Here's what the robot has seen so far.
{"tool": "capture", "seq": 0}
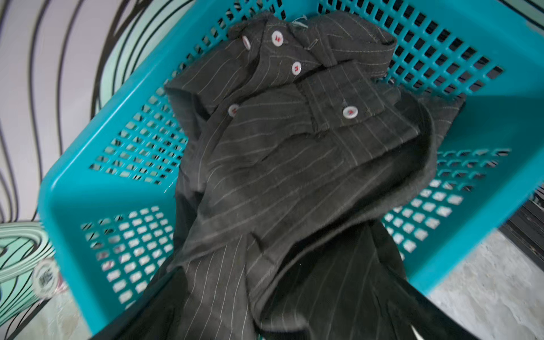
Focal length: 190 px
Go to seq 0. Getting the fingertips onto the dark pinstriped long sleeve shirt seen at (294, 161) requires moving 1 centimetre right, 2 centimetres up and 7 centimetres forward.
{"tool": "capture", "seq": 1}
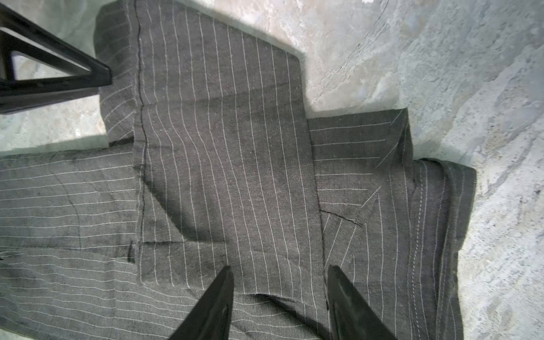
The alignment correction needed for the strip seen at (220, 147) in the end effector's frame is 5 centimetres left and 2 centimetres up.
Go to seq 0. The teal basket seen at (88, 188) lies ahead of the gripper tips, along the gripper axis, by 10 centimetres.
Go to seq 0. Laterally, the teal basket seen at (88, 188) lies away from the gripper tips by 19 centimetres left.
